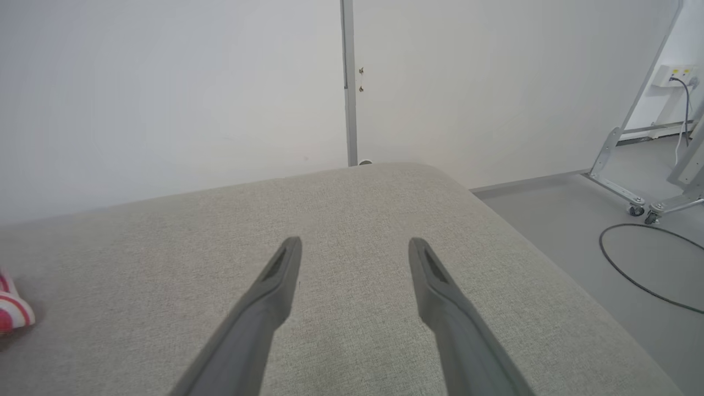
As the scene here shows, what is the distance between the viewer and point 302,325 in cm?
22.6

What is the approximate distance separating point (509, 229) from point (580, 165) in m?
0.910

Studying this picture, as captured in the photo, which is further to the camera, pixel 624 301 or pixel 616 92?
pixel 616 92

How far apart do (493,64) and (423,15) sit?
234mm

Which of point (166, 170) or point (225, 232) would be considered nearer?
point (225, 232)

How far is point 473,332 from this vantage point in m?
0.067

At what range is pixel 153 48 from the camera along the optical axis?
0.441 meters

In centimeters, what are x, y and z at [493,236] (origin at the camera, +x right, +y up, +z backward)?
(17.0, -4.7, -32.4)

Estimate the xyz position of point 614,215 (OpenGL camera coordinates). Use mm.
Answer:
(888, -62, -890)

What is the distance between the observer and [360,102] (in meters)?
0.642

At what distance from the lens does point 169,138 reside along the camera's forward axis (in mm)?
521

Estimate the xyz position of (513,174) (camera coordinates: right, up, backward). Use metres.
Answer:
(0.542, 0.078, -0.906)

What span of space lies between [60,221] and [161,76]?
275 millimetres

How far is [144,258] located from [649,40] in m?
1.322

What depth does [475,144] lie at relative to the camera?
80.0 cm

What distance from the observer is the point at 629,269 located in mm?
705

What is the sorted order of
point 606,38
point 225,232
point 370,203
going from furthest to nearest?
1. point 606,38
2. point 370,203
3. point 225,232

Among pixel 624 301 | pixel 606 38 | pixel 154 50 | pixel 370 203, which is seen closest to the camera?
pixel 370 203

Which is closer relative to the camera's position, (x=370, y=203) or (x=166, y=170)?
(x=370, y=203)

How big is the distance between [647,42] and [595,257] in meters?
0.664

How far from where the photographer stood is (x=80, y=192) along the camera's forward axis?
1.717ft

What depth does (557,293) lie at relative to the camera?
0.255 metres

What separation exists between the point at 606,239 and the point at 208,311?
3.505 ft
